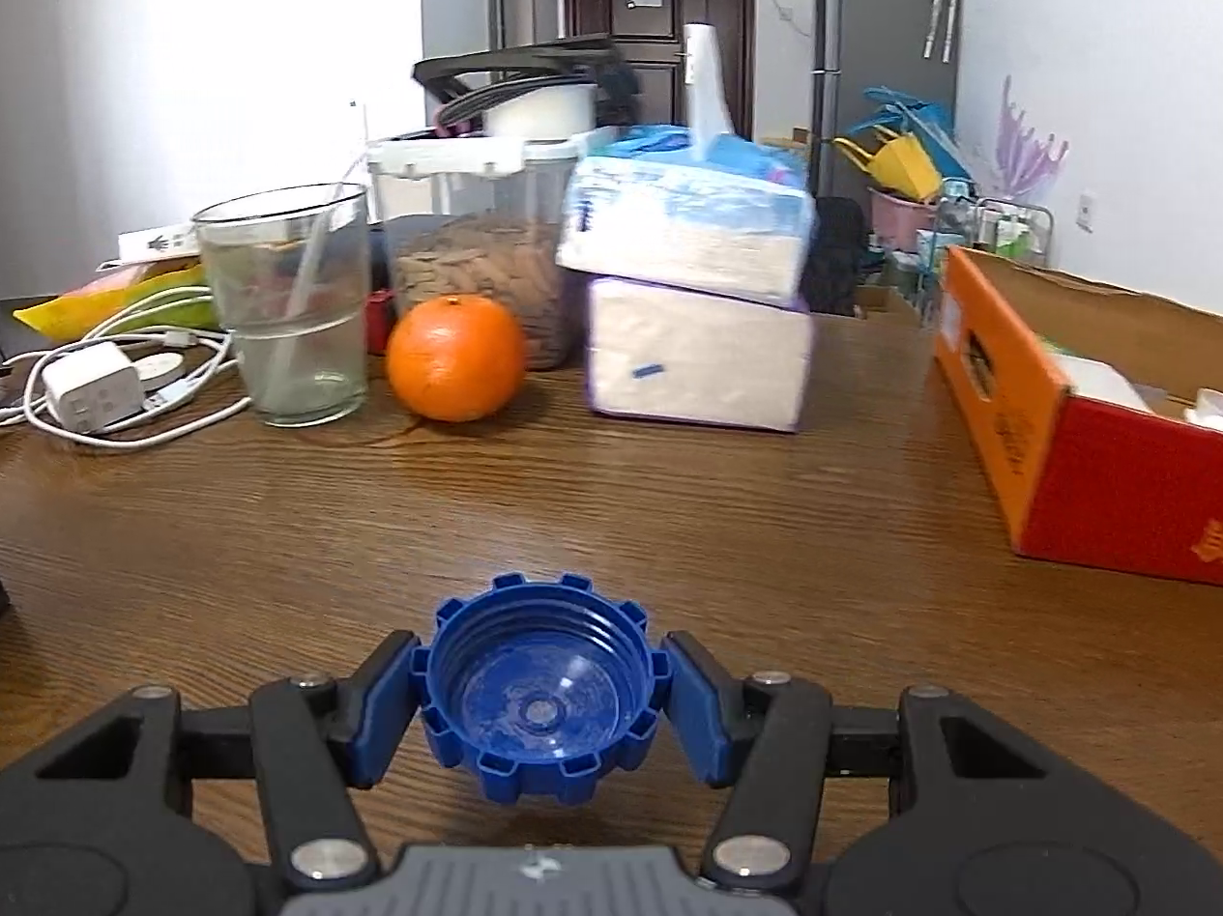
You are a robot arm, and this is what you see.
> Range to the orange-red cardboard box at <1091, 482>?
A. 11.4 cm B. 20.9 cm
B. 20.9 cm
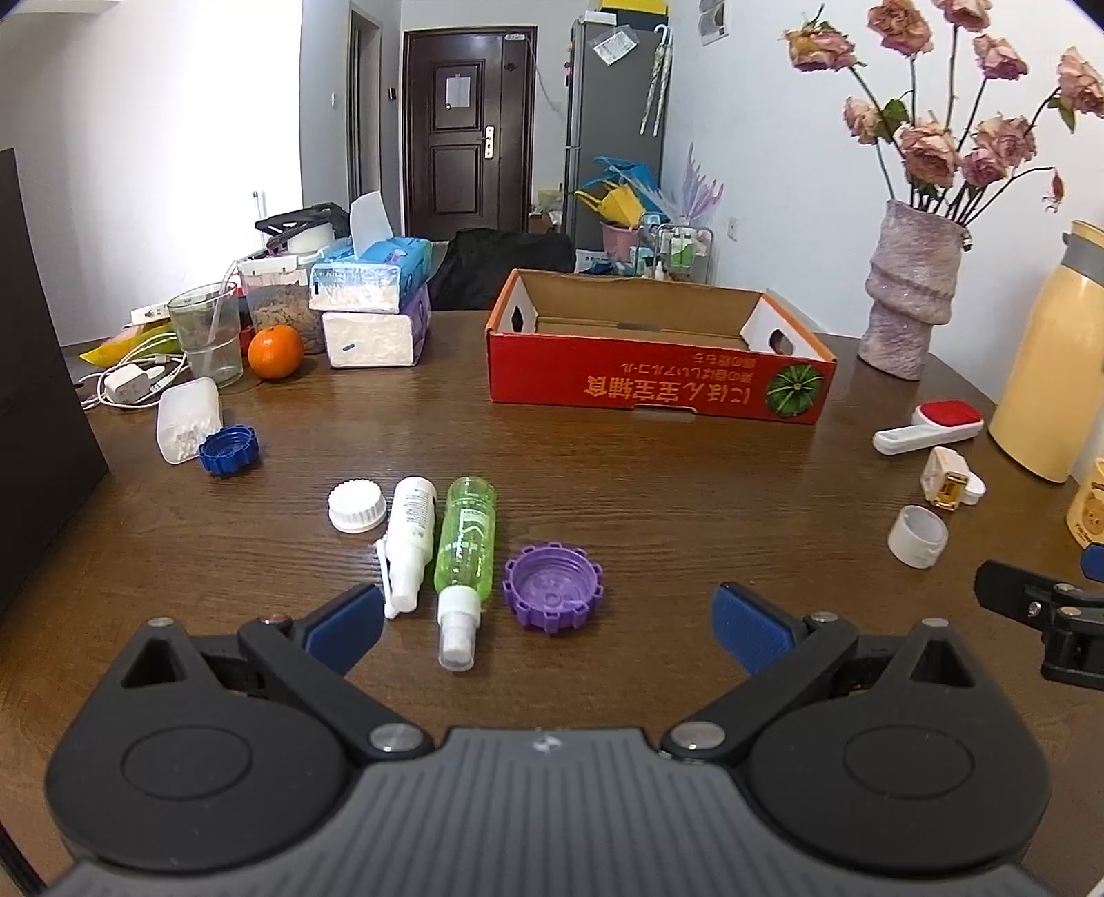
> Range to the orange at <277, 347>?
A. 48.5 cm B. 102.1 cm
A. 48.5 cm
